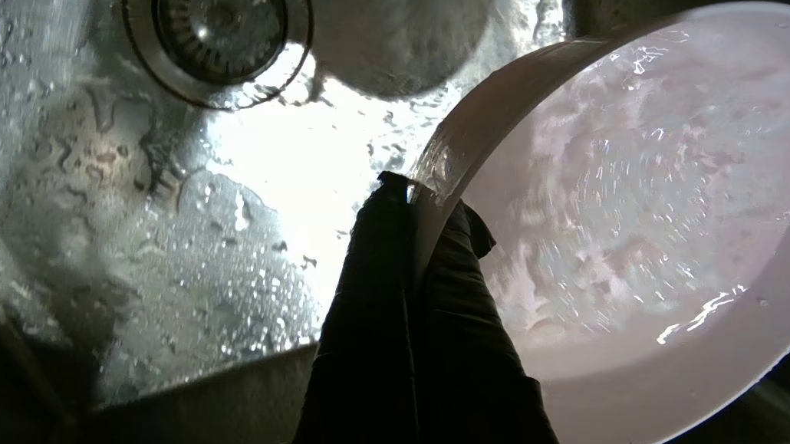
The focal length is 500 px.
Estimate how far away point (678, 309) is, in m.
0.155
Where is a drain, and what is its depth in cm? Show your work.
Pixel: (218, 14)
Edges: (129, 32), (311, 32)
Size in the image = 311 - 129 = 182 px
Physical size ≈ 11.7 cm
Depth = focal length * physical size / size in the image = 500 * 11.7 / 182 = 32.1 cm
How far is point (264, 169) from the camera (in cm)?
37.3
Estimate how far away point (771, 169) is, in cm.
13.5
